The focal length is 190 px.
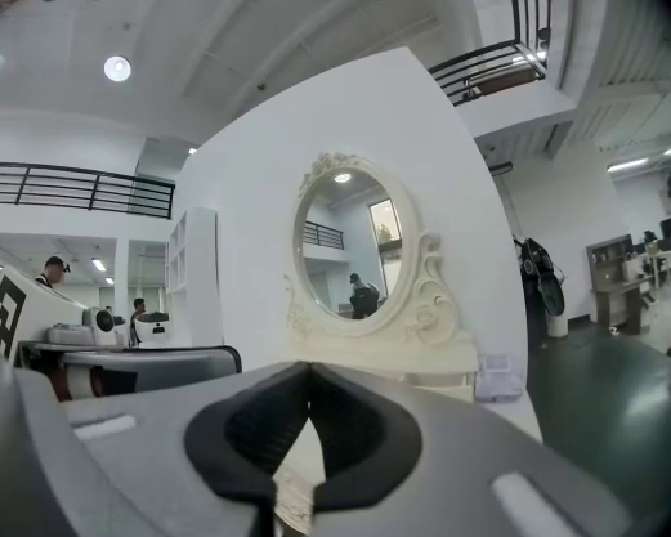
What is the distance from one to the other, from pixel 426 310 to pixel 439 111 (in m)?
0.664

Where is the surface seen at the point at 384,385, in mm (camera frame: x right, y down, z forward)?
(23, 53, 80)

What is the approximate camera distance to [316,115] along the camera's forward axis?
83.6 cm

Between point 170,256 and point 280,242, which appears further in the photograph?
point 170,256

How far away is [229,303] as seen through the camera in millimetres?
1214

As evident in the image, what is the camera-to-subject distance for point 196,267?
1.224 metres

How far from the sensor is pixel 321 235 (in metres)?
0.810

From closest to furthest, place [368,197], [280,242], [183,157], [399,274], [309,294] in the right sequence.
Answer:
1. [399,274]
2. [368,197]
3. [309,294]
4. [280,242]
5. [183,157]

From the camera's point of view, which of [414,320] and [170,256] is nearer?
[414,320]

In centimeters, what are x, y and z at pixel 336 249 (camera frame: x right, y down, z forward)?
(0.6, -7.7, 77.1)

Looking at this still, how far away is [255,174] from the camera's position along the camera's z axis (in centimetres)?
110.7

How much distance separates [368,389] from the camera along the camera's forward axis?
77 mm

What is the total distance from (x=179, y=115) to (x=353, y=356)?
5.766 m

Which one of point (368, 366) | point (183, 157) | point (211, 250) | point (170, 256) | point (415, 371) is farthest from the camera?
point (183, 157)

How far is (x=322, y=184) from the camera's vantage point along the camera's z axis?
2.582 ft

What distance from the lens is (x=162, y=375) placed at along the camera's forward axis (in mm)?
71

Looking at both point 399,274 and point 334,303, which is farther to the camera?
point 334,303

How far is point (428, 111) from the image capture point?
55.0 cm

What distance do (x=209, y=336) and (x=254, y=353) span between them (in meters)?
0.501

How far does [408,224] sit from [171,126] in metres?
5.509

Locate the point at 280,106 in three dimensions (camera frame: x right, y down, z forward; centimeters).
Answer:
(-34.0, -108.3, 103.2)

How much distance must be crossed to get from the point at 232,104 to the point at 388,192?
5580mm

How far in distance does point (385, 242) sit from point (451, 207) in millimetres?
231
